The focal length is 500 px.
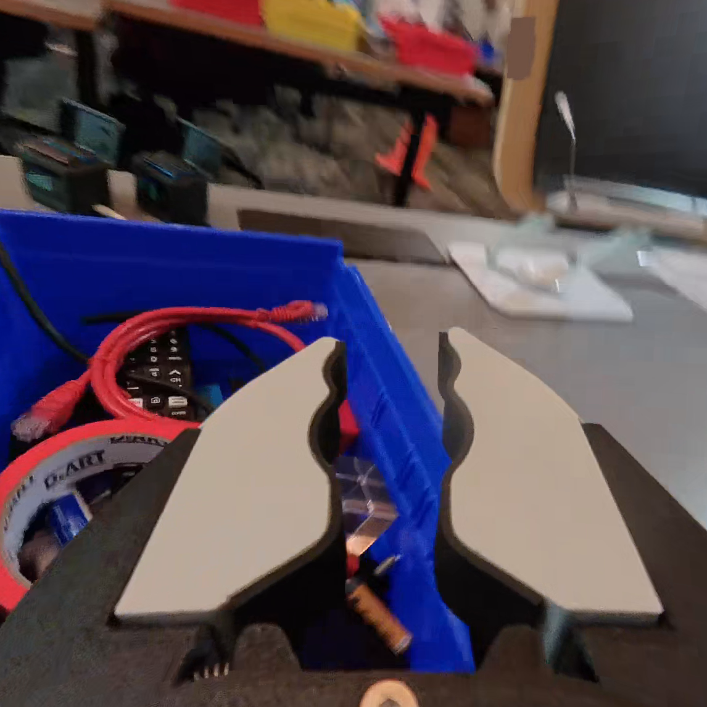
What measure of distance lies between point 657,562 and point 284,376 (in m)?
0.077

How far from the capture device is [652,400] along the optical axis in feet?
1.568

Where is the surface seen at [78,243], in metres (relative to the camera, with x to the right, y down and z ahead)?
(-0.169, -0.067, 0.331)

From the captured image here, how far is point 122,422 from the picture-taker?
25.1 cm

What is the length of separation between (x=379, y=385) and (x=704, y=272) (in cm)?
85.1

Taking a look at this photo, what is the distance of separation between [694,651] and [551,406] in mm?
48

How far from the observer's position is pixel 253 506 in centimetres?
7.8

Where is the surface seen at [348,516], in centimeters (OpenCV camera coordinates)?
(-0.2, 8.4, 25.1)

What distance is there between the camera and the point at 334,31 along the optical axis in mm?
1631

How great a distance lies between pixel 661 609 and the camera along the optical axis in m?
0.058

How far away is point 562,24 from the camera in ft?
1.455

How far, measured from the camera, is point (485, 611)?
0.223 feet

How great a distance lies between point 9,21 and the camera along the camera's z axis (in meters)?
1.435

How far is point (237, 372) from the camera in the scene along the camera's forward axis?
15.07 inches

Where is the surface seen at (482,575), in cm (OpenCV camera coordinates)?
(1.8, 3.1, 6.5)
